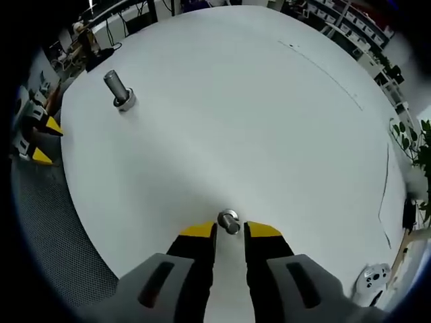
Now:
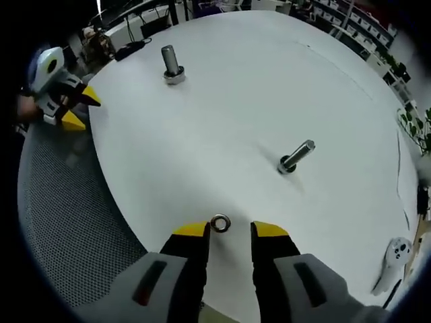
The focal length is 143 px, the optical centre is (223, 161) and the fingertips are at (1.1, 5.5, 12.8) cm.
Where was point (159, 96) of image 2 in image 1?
[111, 124]
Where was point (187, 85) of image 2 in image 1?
[137, 111]
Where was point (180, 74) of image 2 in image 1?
[129, 98]
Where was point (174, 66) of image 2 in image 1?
[121, 91]
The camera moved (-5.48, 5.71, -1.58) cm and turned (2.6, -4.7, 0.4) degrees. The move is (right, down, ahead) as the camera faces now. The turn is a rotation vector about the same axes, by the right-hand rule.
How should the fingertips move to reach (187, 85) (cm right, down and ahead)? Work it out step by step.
Match in image 1: (137, 111)
Lens distortion: noticeable, but triangulation still works here
With the camera's turn undone = (137, 111) rotated by (-2.6, 4.7, -0.4) degrees = (153, 121)
Disparity in y = 121 - 85 = 36 px
Pixels from centre = 121 - 161 = -40 px
Depth = (focal length * move down - pixels from centre * move ahead) / disparity = (143 * 5.71 - (-40) * (-1.58)) / 36 = (816.53 - 63.2) / 36 = 753.33 / 36 = 20.9 cm
Right of the camera ~ -6.0 cm
Down from the camera ~ -12.6 cm
From the fingertips = (right, down, depth) - fingertips = (-6.0, -12.6, 20.9) - (1.1, 5.5, 12.8) = (-7.1, -18.1, 8.1) cm
Is that point where the fingertips would close? no
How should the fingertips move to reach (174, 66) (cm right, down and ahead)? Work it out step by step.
Match in image 1: (121, 91)
Lens distortion: too large to triangulate
Depth ~ 17.5 cm
Right of the camera ~ -7.6 cm
Down from the camera ~ -14.7 cm
From the fingertips = (right, down, depth) - fingertips = (-7.6, -14.7, 17.5) - (1.1, 5.5, 12.8) = (-8.7, -20.2, 4.7) cm
Is that point where the fingertips would close? no
